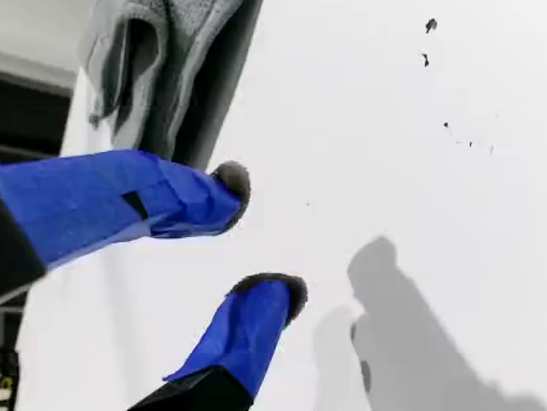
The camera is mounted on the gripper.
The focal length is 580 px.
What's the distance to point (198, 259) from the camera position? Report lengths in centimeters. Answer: The depth is 26.6 centimeters.
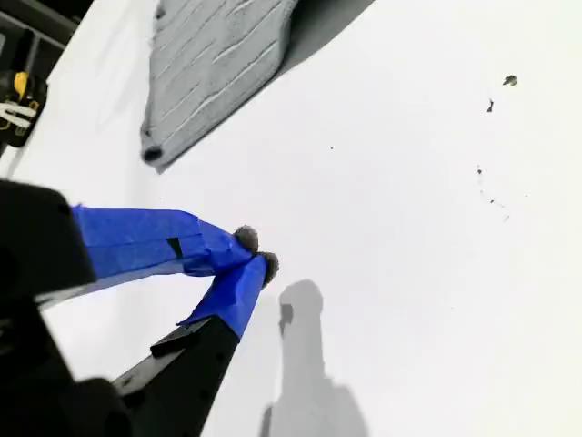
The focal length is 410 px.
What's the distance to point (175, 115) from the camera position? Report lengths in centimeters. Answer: The depth is 28.0 centimeters.
